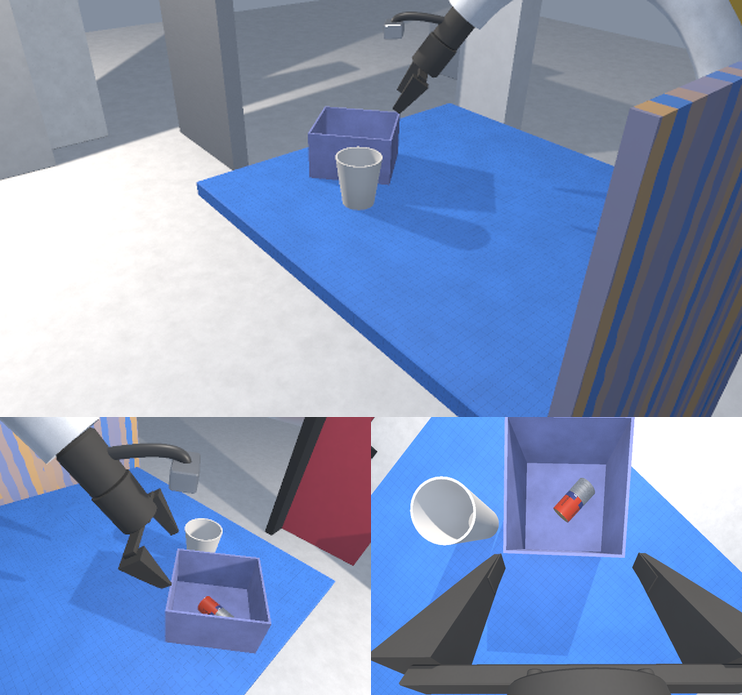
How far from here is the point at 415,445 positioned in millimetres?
248

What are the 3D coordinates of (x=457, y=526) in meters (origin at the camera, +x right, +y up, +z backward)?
(-0.156, 0.047, -0.227)

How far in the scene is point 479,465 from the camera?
0.247 metres

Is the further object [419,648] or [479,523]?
[479,523]

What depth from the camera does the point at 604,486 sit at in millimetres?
238

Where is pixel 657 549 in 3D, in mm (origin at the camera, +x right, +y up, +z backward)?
(174, 11, -246)

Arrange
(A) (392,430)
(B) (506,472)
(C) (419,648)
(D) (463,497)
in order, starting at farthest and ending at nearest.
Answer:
(A) (392,430) > (D) (463,497) > (B) (506,472) > (C) (419,648)

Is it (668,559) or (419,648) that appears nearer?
(419,648)

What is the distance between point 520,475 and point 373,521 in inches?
11.46

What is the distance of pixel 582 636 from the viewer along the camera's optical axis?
10.27 inches

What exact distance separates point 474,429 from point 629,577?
0.368 metres

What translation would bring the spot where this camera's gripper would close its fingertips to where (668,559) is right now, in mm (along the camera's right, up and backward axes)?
(183, -3, -130)

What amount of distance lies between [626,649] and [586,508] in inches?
10.34

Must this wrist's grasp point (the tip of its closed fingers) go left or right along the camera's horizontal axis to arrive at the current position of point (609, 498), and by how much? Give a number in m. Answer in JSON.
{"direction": "right", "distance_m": 0.068}

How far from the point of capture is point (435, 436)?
0.246 m

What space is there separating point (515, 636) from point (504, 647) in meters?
0.031

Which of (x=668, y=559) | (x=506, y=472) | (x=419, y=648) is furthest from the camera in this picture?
(x=668, y=559)

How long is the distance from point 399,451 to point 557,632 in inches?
60.28

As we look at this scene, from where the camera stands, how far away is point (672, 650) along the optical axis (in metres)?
0.257

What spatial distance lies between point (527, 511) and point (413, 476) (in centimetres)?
21.2

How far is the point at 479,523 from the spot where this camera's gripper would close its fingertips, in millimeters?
130

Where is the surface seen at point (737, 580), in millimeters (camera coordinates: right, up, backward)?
(309, -42, -245)

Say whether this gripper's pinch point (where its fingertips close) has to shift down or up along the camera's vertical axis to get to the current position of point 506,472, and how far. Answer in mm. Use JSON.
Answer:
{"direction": "up", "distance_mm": 97}

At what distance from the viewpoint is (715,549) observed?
24.2 cm

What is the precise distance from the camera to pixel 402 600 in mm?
268

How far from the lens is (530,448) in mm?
204
